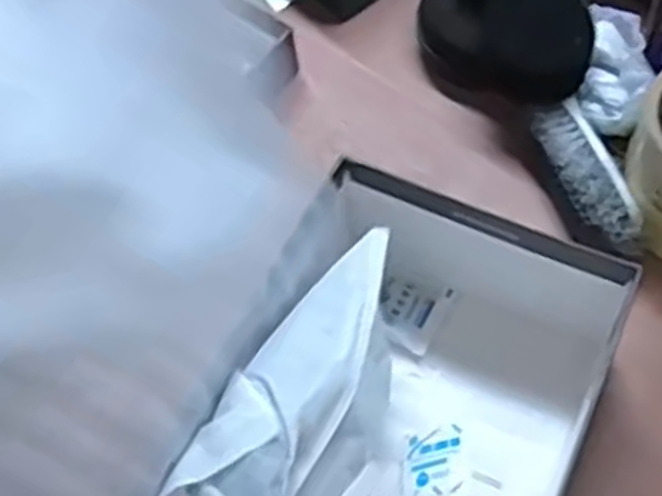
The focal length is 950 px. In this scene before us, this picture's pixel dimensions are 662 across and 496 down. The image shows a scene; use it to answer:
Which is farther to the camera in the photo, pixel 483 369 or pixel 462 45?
pixel 462 45

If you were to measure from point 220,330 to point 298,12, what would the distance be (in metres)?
0.29

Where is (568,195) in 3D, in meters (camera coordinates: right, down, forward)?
(0.132, -0.029, 0.516)

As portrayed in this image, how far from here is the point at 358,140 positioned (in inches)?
22.83

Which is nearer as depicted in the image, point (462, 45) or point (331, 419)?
point (331, 419)

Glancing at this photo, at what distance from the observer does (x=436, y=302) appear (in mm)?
516

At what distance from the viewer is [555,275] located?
1.665 feet

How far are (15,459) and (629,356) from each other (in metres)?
0.31

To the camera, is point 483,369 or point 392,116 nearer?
point 483,369

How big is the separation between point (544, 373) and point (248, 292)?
0.17 m

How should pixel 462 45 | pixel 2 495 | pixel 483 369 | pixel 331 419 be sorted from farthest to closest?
pixel 462 45
pixel 483 369
pixel 331 419
pixel 2 495

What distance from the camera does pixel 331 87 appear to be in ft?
1.98

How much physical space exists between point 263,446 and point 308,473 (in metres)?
0.03

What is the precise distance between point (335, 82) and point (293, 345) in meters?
0.23

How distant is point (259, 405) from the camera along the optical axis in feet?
1.34

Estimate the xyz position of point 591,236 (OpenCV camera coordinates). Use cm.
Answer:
(14.3, -0.6, 50.8)

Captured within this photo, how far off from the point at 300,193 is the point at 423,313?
114 mm

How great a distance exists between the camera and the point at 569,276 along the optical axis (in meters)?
0.51

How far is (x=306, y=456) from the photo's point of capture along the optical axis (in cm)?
41.0

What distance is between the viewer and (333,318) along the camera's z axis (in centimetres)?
43.3

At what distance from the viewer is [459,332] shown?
20.06 inches

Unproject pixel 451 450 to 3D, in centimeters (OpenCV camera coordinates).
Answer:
(5.9, 9.8, 46.3)

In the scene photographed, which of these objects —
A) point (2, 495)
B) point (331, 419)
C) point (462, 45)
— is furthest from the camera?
point (462, 45)
